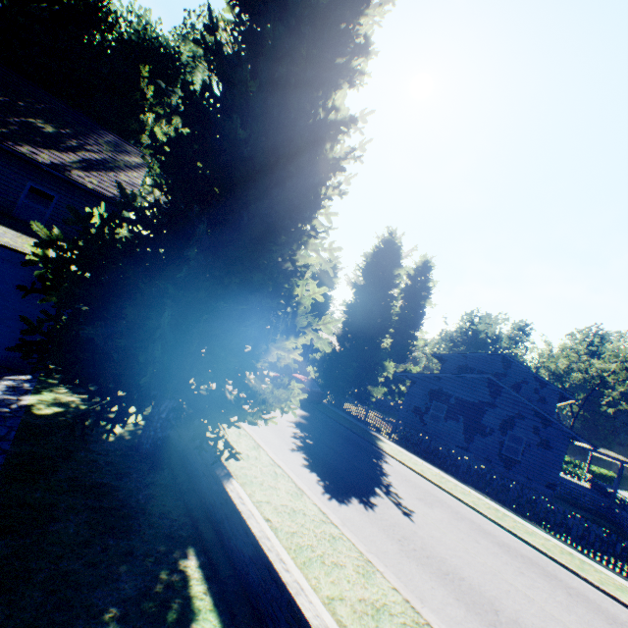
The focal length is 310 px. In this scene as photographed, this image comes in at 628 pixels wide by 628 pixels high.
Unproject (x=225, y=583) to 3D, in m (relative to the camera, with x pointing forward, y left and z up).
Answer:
(4.80, 1.36, -4.12)

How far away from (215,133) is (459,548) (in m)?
12.9

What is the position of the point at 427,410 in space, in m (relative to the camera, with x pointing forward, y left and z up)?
(23.91, -8.63, -7.36)

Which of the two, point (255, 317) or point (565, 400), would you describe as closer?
point (255, 317)

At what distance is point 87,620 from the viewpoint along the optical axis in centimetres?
365

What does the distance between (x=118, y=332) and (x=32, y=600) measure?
3713mm

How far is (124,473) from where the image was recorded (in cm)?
662

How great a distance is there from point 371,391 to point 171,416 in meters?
20.8

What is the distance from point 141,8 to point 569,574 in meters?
44.9

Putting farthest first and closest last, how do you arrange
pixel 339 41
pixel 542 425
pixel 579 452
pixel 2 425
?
pixel 579 452 > pixel 542 425 > pixel 339 41 > pixel 2 425

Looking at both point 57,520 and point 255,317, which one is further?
point 255,317

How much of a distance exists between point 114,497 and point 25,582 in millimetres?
2015

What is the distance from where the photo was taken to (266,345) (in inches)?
292

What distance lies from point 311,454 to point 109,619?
904 cm

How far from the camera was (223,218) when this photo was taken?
8.21 meters

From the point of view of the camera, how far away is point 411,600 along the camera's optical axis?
5969 millimetres

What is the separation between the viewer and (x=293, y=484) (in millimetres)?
8914

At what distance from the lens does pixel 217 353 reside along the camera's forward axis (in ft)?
19.8

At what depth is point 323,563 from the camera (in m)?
6.03

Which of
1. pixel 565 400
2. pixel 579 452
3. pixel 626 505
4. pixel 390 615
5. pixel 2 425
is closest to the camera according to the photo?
pixel 390 615

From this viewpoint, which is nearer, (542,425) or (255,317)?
(255,317)

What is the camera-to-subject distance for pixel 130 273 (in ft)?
17.0

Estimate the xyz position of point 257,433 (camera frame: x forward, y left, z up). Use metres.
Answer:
(12.41, 2.23, -4.71)
